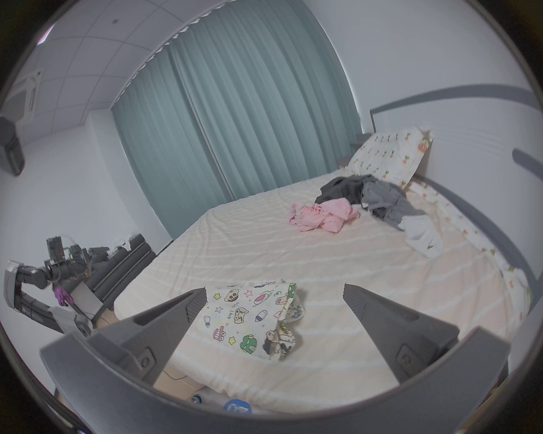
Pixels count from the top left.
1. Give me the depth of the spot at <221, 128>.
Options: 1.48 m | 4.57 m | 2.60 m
1.48 m
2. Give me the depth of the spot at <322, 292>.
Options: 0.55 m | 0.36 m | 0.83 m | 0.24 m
0.36 m
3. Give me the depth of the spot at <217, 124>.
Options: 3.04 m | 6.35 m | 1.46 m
1.46 m
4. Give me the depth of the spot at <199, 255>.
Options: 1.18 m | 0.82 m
0.82 m
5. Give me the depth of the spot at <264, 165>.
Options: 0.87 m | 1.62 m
1.62 m
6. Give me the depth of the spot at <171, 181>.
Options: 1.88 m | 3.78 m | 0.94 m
1.88 m
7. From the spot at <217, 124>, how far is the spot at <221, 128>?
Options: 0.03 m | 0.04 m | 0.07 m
0.07 m
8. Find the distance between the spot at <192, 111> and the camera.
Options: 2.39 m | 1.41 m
1.41 m
